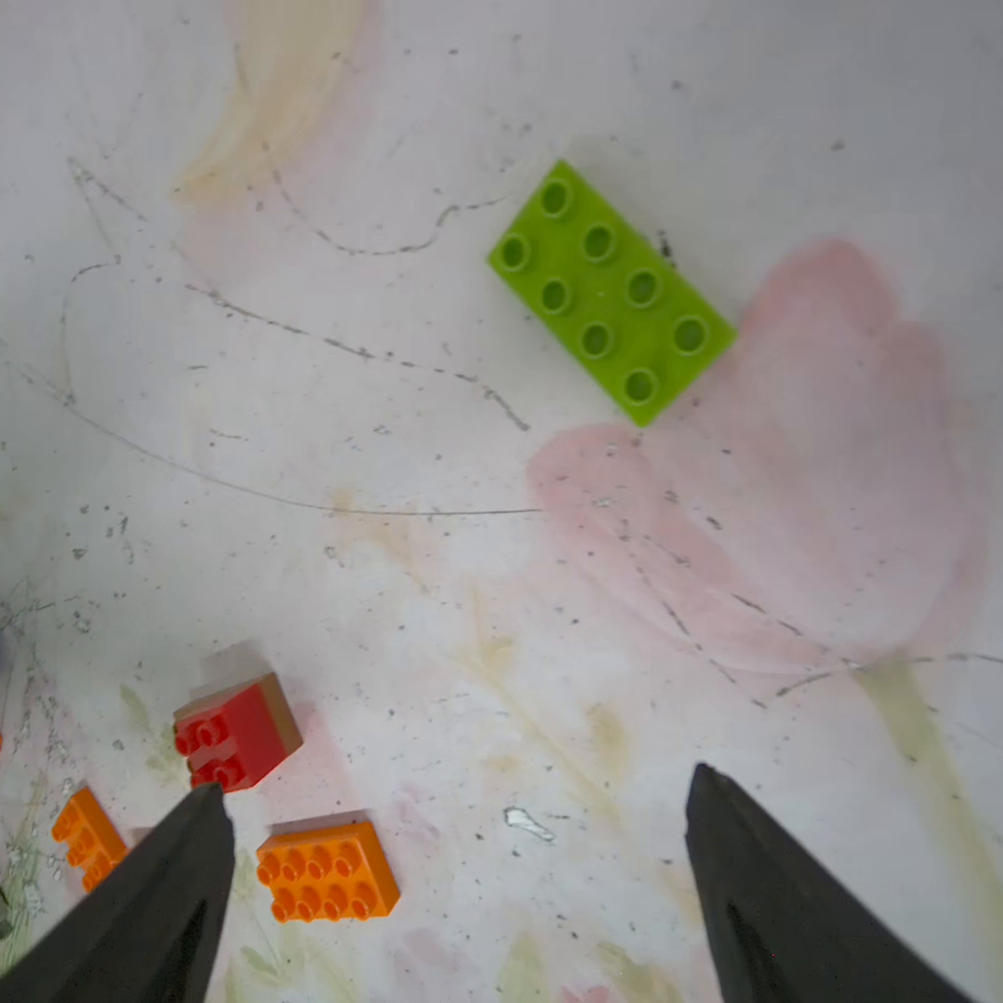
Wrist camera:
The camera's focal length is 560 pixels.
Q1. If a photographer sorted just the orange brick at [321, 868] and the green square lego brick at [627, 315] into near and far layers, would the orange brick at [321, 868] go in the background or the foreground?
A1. the background

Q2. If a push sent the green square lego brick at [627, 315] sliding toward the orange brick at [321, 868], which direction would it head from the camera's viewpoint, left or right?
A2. left

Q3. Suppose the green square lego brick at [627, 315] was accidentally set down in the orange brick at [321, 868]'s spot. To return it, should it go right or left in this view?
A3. right

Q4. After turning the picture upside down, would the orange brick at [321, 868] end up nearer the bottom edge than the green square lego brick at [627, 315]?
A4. no

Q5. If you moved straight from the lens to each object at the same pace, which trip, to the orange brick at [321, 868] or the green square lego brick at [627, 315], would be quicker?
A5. the green square lego brick

